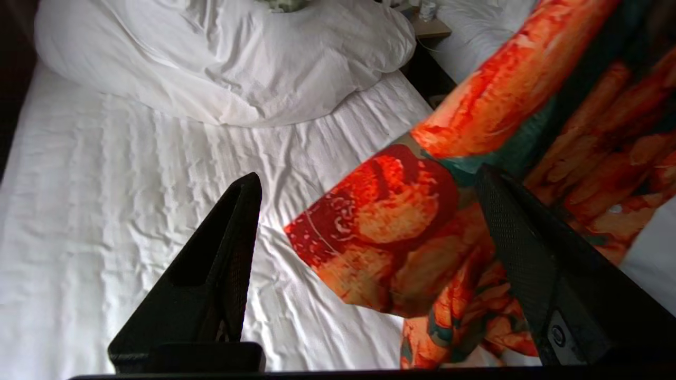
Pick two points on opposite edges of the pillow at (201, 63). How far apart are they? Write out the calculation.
True size ≈ 107.5 cm
Endpoints: (45, 63), (404, 63)
Apparent size = 404 − 45 = 359 px
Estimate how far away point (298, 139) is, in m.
0.963
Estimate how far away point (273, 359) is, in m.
0.600
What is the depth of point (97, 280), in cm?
65.4
